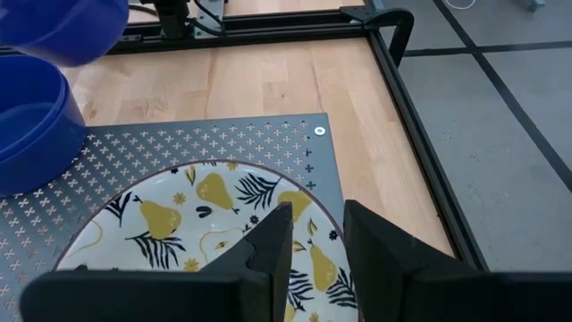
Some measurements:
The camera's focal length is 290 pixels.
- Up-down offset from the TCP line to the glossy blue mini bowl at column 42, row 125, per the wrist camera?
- up: 1.1 cm
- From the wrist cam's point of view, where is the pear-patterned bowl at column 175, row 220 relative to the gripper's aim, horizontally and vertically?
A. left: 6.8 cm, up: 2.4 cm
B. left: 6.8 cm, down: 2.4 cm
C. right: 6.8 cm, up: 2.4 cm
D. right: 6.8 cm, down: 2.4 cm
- B
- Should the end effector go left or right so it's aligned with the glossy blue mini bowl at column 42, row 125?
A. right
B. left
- B
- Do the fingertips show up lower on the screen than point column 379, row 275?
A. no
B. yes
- A
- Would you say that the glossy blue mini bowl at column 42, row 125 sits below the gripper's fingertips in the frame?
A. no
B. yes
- A
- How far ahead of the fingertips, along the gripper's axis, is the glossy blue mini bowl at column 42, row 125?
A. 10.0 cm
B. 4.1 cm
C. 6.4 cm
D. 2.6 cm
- A
